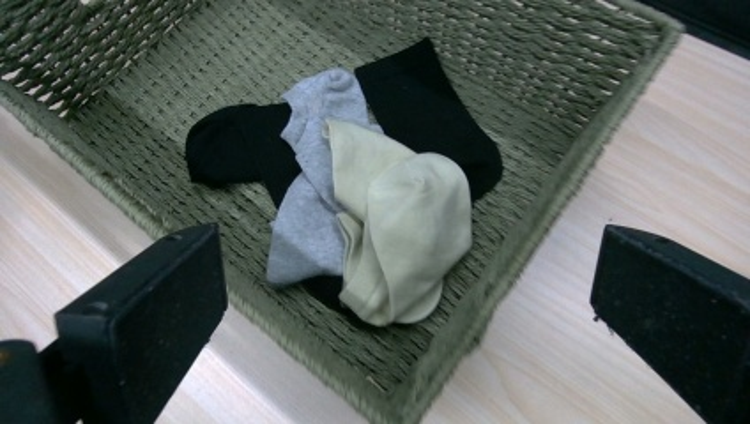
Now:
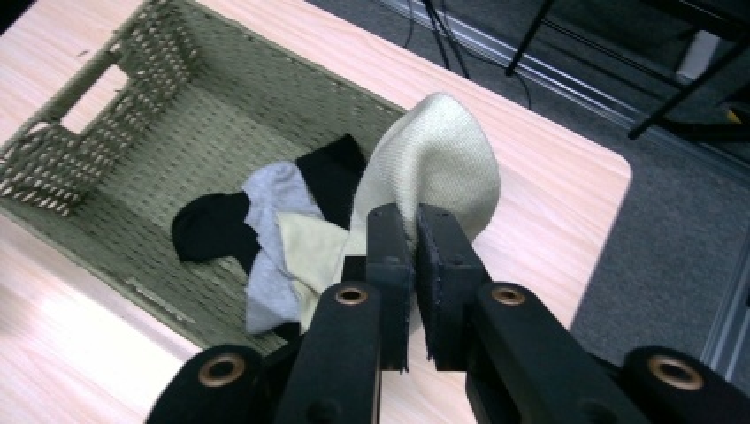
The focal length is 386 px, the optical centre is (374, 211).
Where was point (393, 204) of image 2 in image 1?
out of view
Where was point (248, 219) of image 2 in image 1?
[286, 133]
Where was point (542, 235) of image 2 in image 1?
[701, 193]
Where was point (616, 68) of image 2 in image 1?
hidden
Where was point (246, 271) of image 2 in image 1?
[276, 202]
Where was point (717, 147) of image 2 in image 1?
out of view
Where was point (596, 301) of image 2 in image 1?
hidden
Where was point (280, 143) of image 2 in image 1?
[336, 52]
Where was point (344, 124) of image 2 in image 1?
[425, 25]
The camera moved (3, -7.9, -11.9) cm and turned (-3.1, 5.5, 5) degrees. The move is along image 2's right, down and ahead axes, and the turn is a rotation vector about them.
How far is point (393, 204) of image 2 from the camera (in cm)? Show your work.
Match in image 1: out of view, so can't triangulate
Depth by eye ~ 12.1 cm
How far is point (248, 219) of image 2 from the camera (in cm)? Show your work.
Match in image 1: (286, 133)
Lens distortion: small
With the camera's turn undone = (286, 133) rotated by (3.1, -5.5, -5) degrees = (237, 118)
Disparity in y = 118 - 219 = -101 px
Pixels from centre = 118 - 211 = -93 px
Depth = (focal length * move down - pixels from centre * move ahead) / disparity = (386 * (-7.9) - (-93) * (-11.9)) / (-101) = (-3049.4 - 1106.7) / (-101) = -4156.1 / (-101) = 41.1 cm
